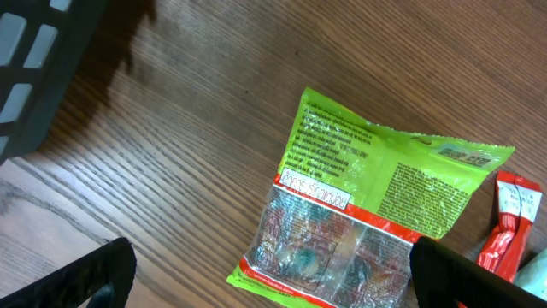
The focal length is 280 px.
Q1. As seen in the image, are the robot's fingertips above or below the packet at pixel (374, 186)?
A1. below

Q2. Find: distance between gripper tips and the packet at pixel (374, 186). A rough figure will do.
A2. 5 inches

